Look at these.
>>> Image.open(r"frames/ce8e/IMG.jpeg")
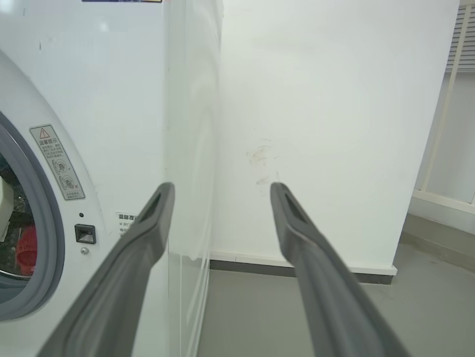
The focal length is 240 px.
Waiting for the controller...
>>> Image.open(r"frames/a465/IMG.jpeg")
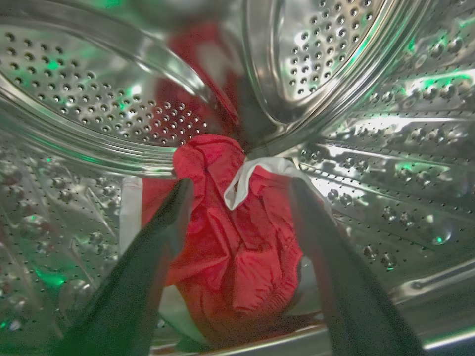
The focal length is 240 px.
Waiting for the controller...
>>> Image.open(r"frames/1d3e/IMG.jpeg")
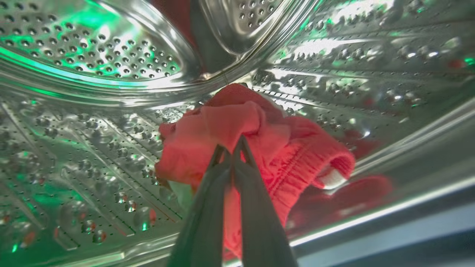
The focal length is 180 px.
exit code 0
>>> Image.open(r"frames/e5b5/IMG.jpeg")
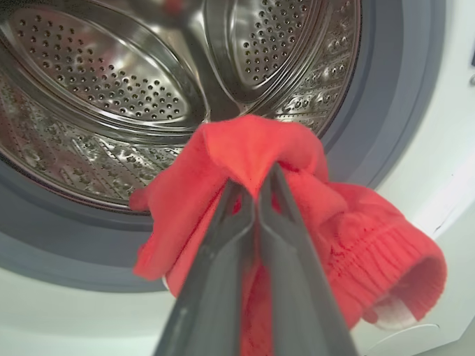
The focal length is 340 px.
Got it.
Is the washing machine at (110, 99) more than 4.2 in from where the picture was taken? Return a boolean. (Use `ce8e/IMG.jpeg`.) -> True
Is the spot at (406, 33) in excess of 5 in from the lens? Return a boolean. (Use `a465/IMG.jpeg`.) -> True
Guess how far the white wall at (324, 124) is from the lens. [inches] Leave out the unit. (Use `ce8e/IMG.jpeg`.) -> 32.6
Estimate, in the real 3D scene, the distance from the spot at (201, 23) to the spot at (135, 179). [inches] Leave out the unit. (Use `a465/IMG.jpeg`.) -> 8.3
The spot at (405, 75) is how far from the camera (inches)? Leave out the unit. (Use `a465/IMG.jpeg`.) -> 11.1
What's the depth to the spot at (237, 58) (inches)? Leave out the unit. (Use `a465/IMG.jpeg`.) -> 12.4
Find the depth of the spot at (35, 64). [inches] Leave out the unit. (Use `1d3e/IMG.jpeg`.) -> 9.8
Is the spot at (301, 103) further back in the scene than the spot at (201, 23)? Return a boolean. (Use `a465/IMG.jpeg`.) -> True
